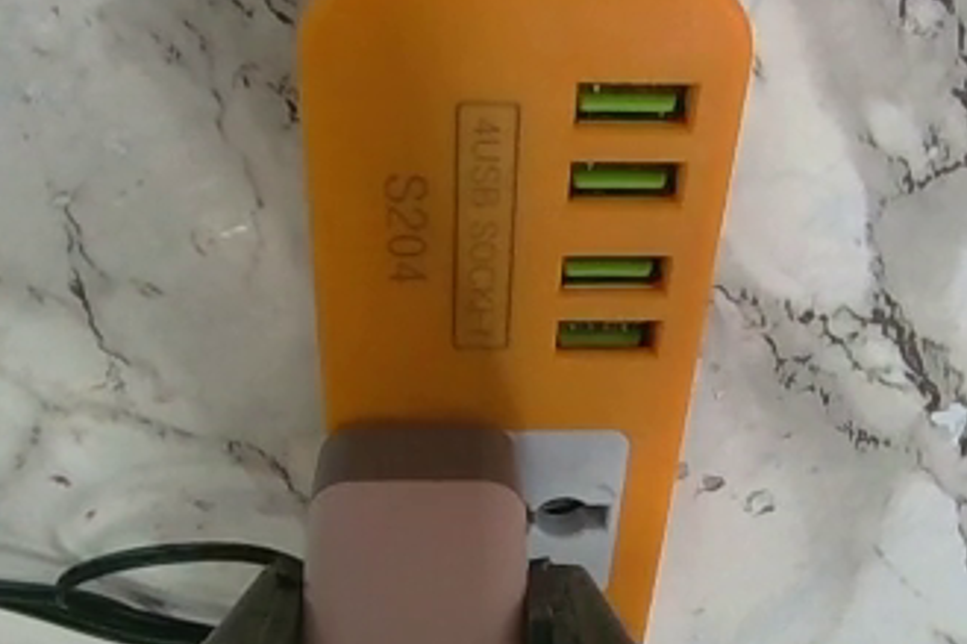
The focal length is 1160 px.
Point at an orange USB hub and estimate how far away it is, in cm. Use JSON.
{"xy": [527, 45], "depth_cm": 12.1}
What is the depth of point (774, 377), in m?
0.20
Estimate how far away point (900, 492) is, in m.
0.22
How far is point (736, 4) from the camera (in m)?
0.12
